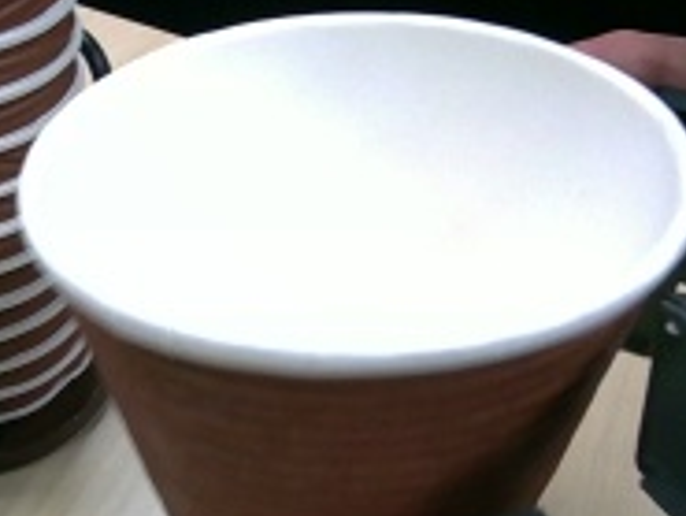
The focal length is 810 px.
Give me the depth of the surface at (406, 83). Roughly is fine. 0.13 meters
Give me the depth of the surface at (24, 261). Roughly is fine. 0.23 meters
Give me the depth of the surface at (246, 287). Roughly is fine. 0.13 meters
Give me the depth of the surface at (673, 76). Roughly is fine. 0.18 meters
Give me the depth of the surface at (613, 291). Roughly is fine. 0.08 meters
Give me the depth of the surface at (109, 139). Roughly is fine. 0.11 meters
